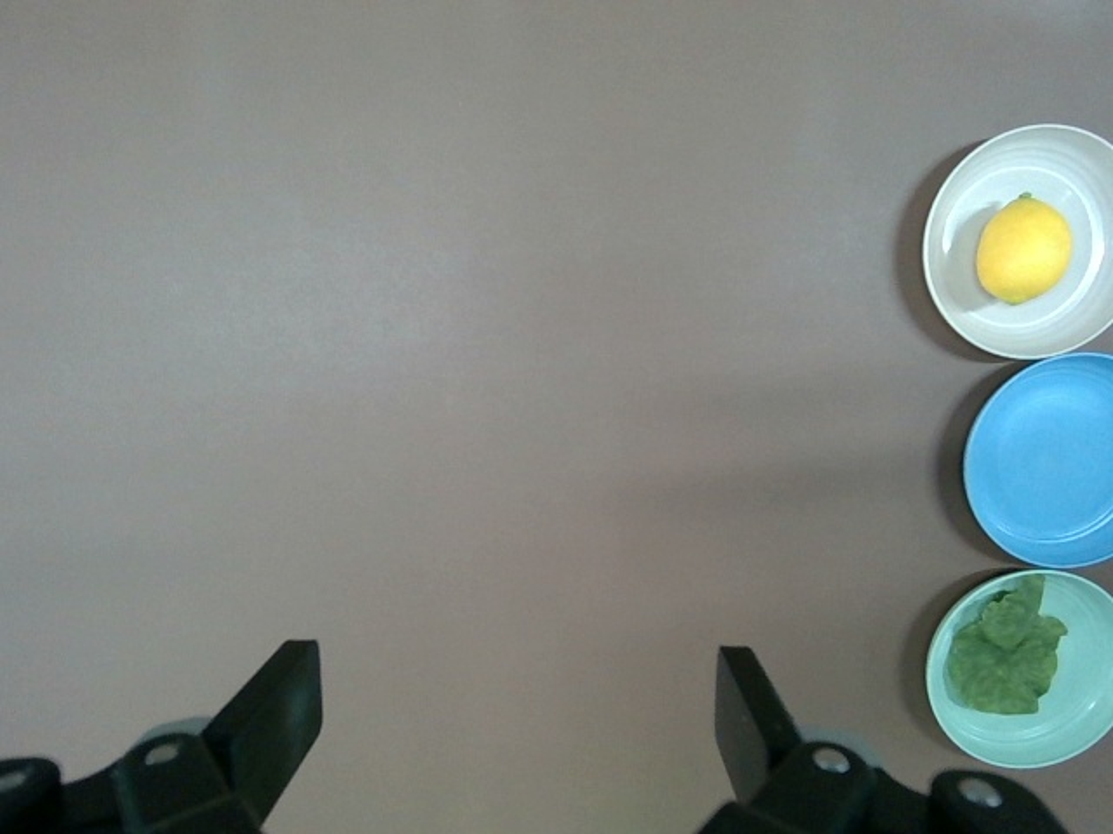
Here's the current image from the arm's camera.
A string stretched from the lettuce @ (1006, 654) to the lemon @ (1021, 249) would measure 379 mm.
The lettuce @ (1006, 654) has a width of 97 mm.
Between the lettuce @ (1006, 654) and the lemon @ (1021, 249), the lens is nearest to the lemon.
